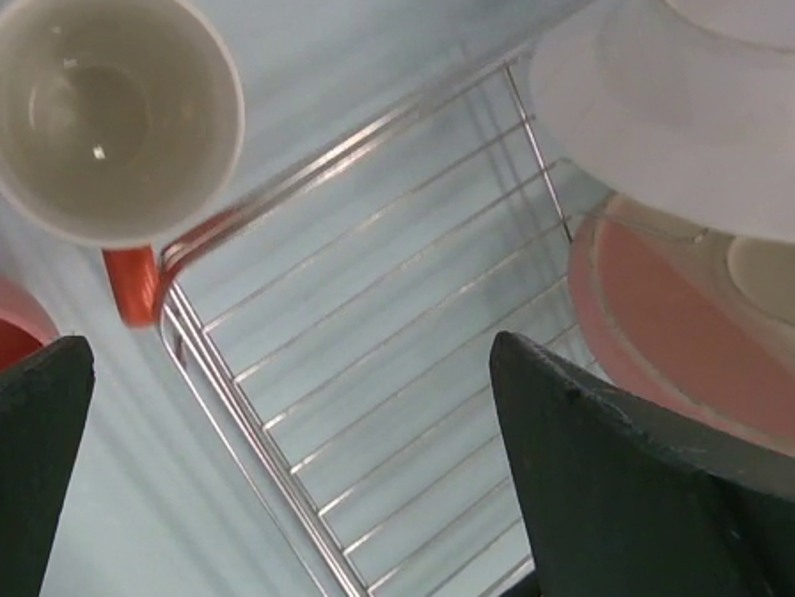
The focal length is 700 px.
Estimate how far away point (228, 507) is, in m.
0.36
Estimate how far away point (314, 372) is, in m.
0.37
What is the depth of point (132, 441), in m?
0.34
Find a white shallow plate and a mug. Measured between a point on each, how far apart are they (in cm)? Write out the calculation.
White shallow plate: pixel (700, 87), depth ~ 25.5 cm
Mug: pixel (107, 95), depth ~ 29.9 cm
Offset across the image ~ 23.2 cm
Depth offset = 29.9 - 25.5 = 4.4 cm
Distance = sqrt(offset across the image**2 + depth offset**2) = sqrt(23.2**2 + 4.4**2) = 23.6 cm
